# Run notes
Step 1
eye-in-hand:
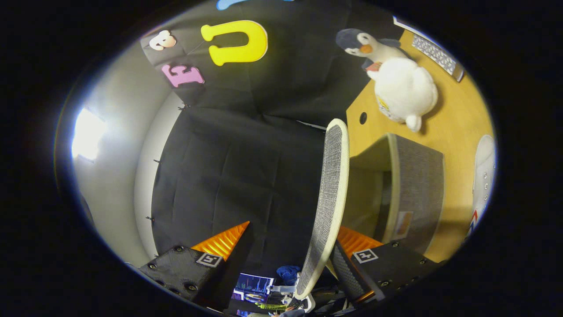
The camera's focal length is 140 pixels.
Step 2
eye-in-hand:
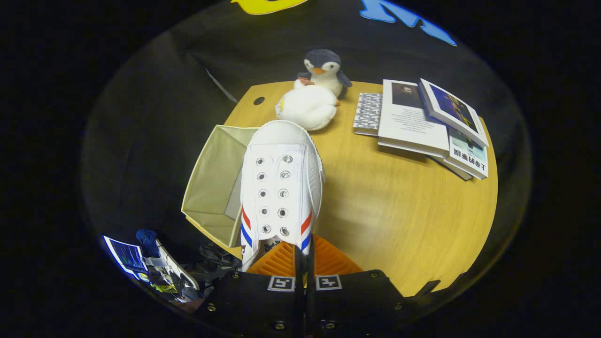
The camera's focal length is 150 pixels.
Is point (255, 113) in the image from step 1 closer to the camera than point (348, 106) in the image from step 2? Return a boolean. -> False
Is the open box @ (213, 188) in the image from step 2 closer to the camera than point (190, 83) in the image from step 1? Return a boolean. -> True
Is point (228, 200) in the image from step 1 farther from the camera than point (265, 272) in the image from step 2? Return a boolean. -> True
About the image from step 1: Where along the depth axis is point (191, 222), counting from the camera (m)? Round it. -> Approximately 0.89 meters.
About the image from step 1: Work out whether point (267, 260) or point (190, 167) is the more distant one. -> Point (190, 167).
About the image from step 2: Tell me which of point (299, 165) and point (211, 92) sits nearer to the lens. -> Point (299, 165).
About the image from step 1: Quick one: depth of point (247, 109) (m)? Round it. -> Approximately 1.02 meters.
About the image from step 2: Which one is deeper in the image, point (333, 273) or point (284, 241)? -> Point (284, 241).
